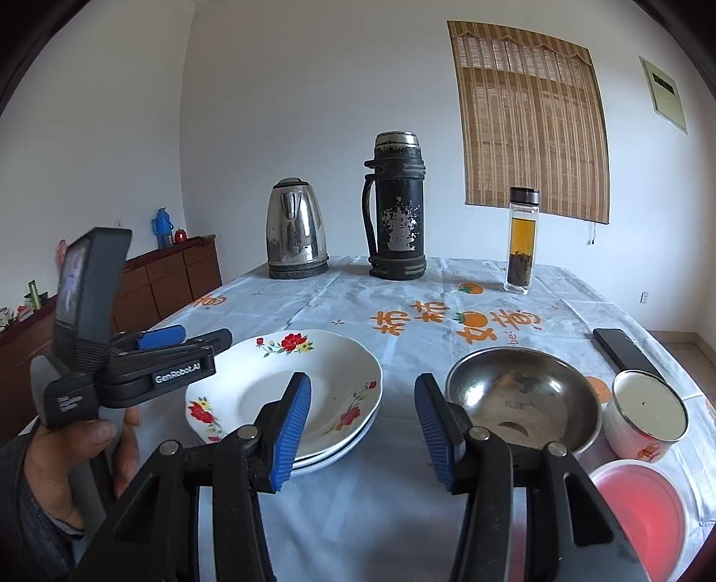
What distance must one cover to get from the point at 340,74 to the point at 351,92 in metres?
0.192

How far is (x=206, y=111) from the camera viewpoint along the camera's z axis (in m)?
1.804

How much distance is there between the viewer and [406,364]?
12.55 inches

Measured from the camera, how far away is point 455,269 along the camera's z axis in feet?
2.223

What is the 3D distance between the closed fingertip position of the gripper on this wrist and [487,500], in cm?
8.6

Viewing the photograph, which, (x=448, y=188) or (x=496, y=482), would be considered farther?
(x=448, y=188)

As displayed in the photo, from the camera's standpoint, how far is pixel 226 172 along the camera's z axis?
79.18 inches

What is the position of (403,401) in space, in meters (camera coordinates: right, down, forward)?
(0.043, 0.093, 0.259)

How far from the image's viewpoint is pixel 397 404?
25.6 centimetres

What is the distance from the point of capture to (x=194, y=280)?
211.1cm

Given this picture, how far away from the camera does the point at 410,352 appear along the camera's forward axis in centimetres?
34.1

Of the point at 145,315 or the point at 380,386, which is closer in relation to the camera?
the point at 380,386

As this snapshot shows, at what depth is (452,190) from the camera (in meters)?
1.655

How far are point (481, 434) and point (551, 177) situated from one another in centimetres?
209.3

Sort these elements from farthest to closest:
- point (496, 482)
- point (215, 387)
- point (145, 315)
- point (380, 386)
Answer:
point (145, 315) → point (215, 387) → point (380, 386) → point (496, 482)

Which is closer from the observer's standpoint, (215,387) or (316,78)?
(215,387)

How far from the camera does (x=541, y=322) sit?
1.268 ft

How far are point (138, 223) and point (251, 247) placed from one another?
1.172 metres

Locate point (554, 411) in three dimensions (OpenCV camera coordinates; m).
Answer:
(0.160, 0.085, 0.174)

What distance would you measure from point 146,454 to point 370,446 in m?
0.217

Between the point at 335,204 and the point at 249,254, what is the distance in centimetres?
93.3

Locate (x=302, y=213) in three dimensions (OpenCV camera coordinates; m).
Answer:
(-0.141, -0.229, 0.630)

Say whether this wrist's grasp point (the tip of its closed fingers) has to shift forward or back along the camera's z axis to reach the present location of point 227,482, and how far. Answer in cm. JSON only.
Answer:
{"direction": "back", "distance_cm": 7.5}

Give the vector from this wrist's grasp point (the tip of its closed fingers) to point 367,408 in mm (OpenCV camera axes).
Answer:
(4, 39, 69)

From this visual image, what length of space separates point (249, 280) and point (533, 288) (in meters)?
0.700

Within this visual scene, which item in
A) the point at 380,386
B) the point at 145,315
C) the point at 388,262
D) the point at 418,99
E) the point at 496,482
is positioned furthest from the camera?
the point at 145,315

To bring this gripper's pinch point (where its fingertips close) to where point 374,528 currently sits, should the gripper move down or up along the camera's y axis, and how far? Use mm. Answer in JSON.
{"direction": "down", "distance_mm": 110}
